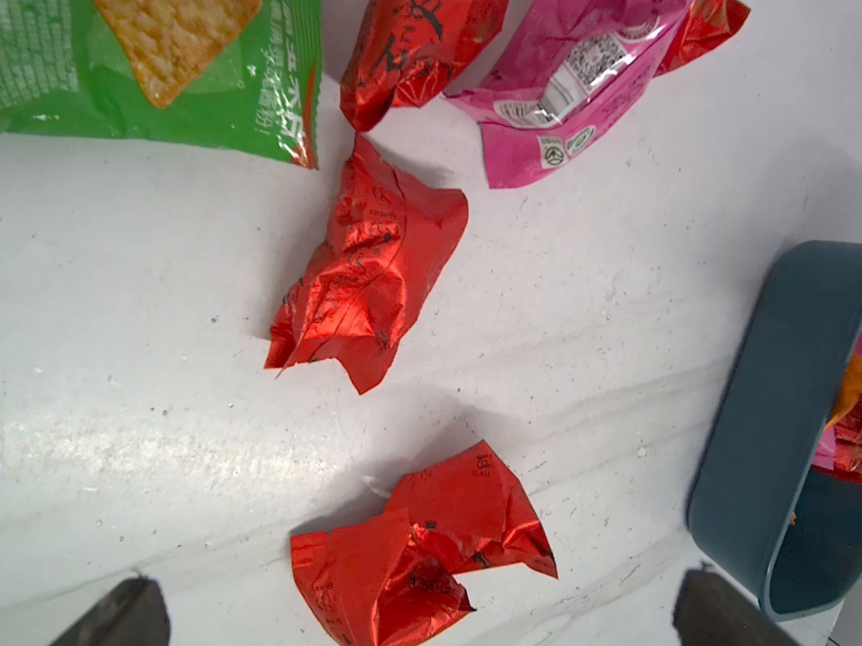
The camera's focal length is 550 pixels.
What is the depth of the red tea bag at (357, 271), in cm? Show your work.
Actual size ~ 4.4 cm
Opposite edges: (314, 252), (424, 301)
Size in the image = sqrt((424 - 314)**2 + (301 - 252)**2) = 120 px
Distance from the camera = focal length * actual size / size in the image = 550 * 4.4 / 120 = 20.2 cm
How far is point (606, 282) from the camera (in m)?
0.302
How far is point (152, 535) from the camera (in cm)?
21.2
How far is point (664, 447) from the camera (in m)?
0.367
